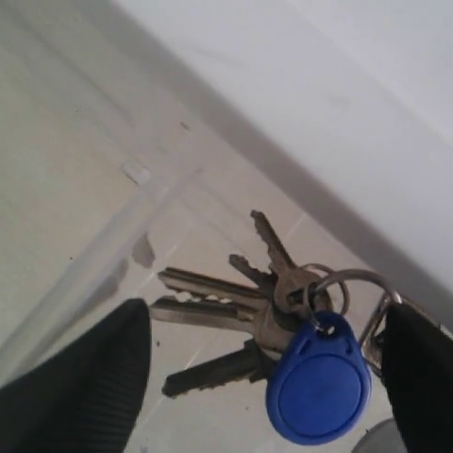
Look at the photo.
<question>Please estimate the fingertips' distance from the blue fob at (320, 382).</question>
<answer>1.8 cm</answer>
